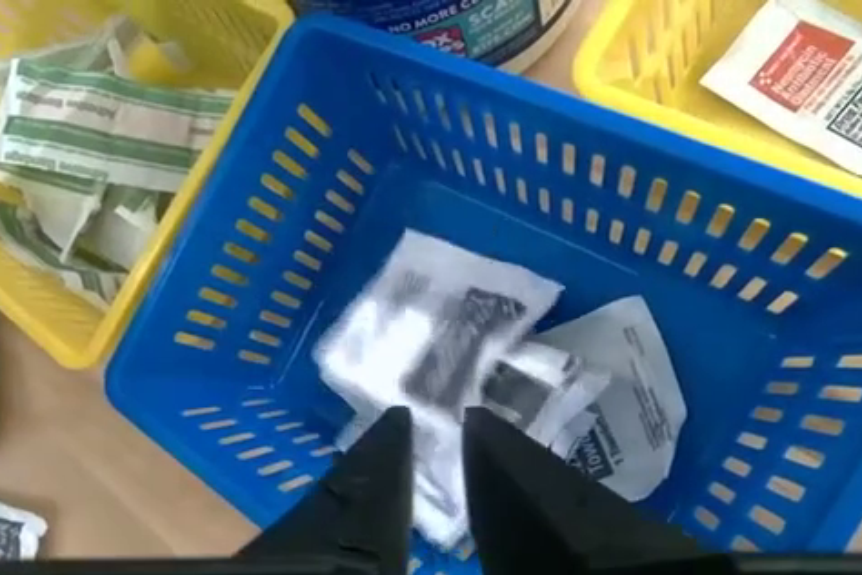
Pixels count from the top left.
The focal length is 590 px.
From the viewpoint of this photo, the blurred white packet @ (435, 355) is 6 inches away.
From the viewpoint of this photo, the blue bin @ (813, 475) is 4 inches away.
Measured left/right from the fingertips, the blue bin @ (813, 475) sits 3 inches to the right.
